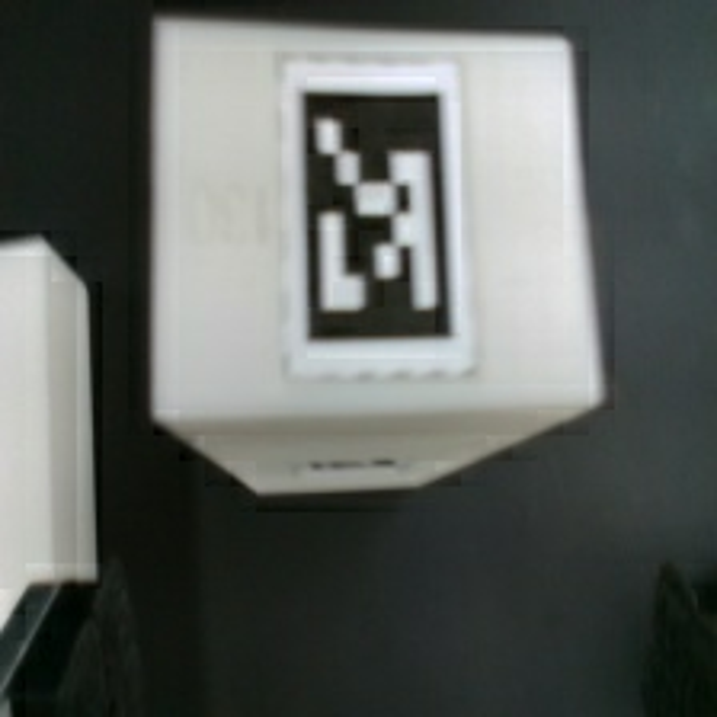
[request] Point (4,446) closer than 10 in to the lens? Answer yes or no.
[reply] yes
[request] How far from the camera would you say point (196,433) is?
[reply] 7.0 cm
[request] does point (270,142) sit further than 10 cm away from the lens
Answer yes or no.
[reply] no
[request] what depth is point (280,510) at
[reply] 18.0 cm
